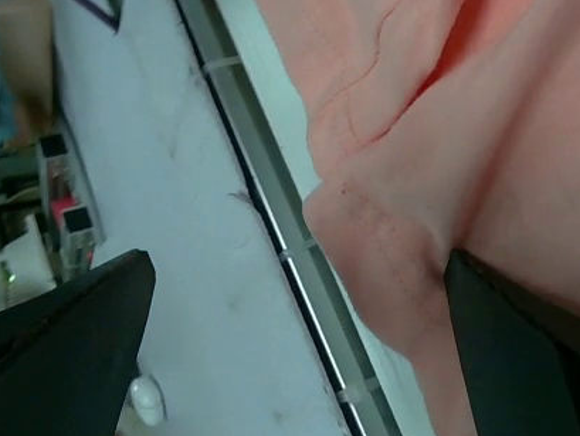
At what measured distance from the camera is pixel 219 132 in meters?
0.26

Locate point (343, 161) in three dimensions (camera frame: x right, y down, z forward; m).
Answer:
(0.015, -0.016, 0.153)

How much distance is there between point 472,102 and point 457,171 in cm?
1.6

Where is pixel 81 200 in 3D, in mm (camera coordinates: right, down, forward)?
(-274, -23, 749)

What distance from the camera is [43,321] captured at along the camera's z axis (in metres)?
0.10

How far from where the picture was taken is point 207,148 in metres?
0.28

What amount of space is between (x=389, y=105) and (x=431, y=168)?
20 millimetres

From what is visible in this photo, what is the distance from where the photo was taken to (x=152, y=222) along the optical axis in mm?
437

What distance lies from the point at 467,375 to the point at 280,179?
0.456 feet

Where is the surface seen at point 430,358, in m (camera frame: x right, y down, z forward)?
(0.039, 0.039, 0.152)

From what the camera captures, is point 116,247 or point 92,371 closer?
point 92,371

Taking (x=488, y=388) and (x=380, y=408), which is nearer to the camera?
(x=488, y=388)

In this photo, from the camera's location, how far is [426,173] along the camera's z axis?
5.19 inches

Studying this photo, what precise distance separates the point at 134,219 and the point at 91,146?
15.1cm

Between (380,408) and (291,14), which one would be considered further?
(380,408)

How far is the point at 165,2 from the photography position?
0.900 feet

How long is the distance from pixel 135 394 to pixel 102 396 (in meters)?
0.58

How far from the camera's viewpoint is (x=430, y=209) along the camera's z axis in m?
0.13

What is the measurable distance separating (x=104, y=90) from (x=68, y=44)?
138 mm

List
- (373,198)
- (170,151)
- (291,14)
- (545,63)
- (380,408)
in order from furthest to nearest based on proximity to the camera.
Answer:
(170,151) → (380,408) → (291,14) → (373,198) → (545,63)

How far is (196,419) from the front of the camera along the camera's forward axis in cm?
50.2

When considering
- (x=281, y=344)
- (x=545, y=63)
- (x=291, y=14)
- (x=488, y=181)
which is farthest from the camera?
(x=281, y=344)

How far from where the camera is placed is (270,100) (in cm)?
21.9
